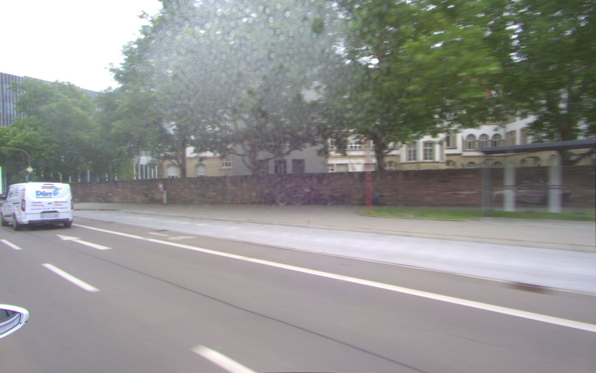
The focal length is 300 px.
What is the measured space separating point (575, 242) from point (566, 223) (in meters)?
3.88

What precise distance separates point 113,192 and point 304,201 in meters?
22.3

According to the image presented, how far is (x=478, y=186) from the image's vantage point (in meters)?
18.3

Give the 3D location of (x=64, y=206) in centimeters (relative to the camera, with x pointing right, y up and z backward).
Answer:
(-1008, -58, -1315)

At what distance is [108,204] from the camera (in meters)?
28.6

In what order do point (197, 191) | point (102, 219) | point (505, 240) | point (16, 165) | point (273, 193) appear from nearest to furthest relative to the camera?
point (505, 240)
point (102, 219)
point (273, 193)
point (197, 191)
point (16, 165)

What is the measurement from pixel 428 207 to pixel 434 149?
98.8 feet

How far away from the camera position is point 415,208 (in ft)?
59.9

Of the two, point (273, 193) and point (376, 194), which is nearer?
point (376, 194)

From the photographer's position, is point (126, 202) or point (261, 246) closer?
point (261, 246)

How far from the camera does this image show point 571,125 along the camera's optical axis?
59.4 ft

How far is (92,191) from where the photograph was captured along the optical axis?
34.2 m

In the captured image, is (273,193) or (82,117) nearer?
(273,193)

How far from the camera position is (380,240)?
30.2 feet

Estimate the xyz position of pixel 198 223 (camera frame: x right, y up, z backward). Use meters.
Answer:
(-4.84, -1.44, -14.79)

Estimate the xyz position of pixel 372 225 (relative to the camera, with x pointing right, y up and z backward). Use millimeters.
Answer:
(2684, -1163, -10948)

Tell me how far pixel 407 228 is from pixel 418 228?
14.8 inches

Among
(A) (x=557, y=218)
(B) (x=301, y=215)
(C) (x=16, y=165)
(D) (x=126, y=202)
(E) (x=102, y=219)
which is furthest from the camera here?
(C) (x=16, y=165)

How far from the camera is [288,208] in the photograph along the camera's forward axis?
750 inches

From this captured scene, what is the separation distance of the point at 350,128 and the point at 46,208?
14177mm

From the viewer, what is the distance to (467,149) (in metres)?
55.8

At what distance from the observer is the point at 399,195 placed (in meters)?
19.8

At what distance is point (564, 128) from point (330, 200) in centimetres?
1513
